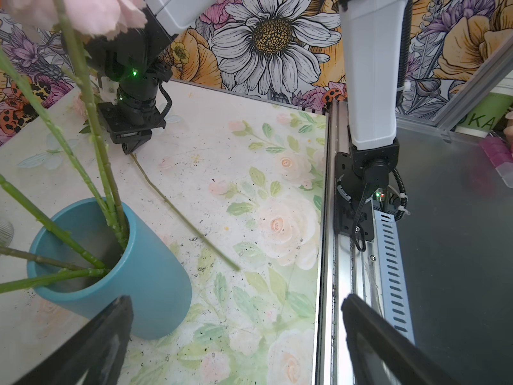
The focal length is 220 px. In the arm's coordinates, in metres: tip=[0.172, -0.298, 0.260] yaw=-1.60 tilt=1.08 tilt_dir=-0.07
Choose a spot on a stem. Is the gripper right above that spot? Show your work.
Stem: at (234, 265)
Spot straight below the gripper: (228, 336)
Gap right in the image ≈ 0.007 m
Gap up in the image ≈ 0.093 m
Image right, in the arm's axes = (cos(yaw), sin(yaw)) = (cos(-1.60), sin(-1.60)) = (-0.029, -1.000)
Image up, in the arm's axes = (-sin(yaw), cos(yaw)) = (1.000, -0.029)
Move = gap right * image right + gap up * image up = 0.007 * (-0.029, -1.000) + 0.093 * (1.000, -0.029) = (0.093, -0.010) m
New position = tip + move = (0.172, -0.298) + (0.093, -0.010) = (0.265, -0.308) m
Length of the move = sqrt(0.093^2 + (-0.010)^2) = 0.094 m
Lined up (within 0.02 m)? 0.094 >= 0.02, so no
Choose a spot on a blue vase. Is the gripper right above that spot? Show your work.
Blue vase: at (148, 276)
Spot straight below the gripper: (228, 336)
Gap right in the image ≈ -0.070 m
Gap up in the image ≈ 0.033 m
Image right, in the arm's axes = (cos(yaw), sin(yaw)) = (cos(-1.60), sin(-1.60)) = (-0.029, -1.000)
Image up, in the arm's axes = (-sin(yaw), cos(yaw)) = (1.000, -0.029)
Move = gap right * image right + gap up * image up = -0.070 * (-0.029, -1.000) + 0.033 * (1.000, -0.029) = (0.035, 0.069) m
New position = tip + move = (0.172, -0.298) + (0.035, 0.069) = (0.207, -0.229) m
Length of the move = sqrt(0.035^2 + 0.069^2) = 0.077 m
Lined up (within 0.02 m)? 0.077 >= 0.02, so no
